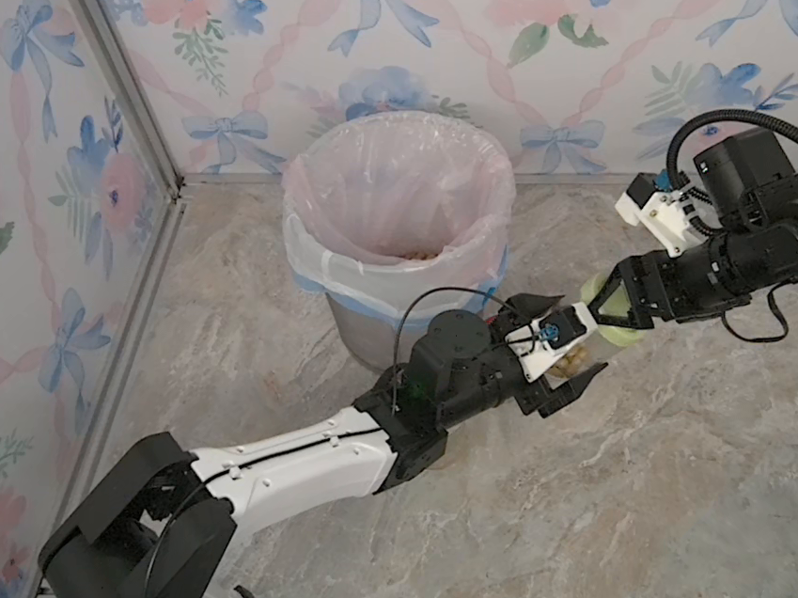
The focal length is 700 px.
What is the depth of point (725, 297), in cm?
61.8
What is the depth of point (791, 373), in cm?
99.7
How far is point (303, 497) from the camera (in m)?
0.531
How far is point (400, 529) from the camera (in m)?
0.861
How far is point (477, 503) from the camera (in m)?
0.884
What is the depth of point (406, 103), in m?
1.153
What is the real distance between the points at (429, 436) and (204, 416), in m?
0.453
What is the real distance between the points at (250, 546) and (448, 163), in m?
0.533
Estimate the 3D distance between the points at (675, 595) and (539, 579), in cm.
15.9
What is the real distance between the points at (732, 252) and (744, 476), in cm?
44.1
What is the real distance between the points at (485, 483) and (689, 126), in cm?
52.6
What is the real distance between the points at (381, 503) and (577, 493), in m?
0.248
